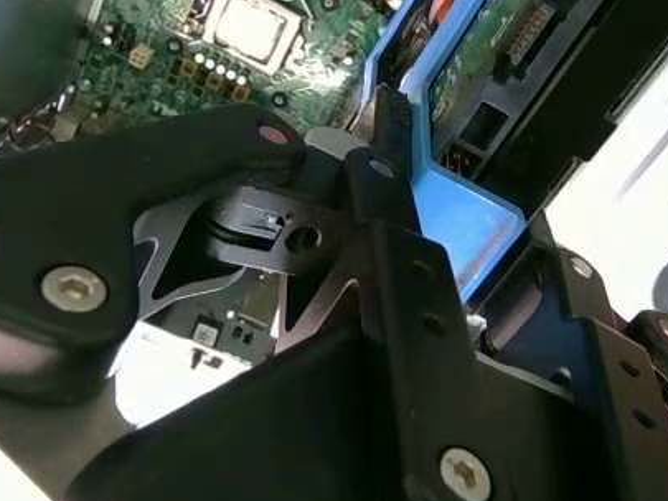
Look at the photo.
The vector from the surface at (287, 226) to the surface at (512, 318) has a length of 5.0cm.
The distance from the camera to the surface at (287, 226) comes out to 11.1cm.
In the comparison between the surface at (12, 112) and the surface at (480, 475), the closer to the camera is the surface at (480, 475).
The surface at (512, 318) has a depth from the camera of 12.9cm.
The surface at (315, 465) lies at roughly 6.9cm from the camera.
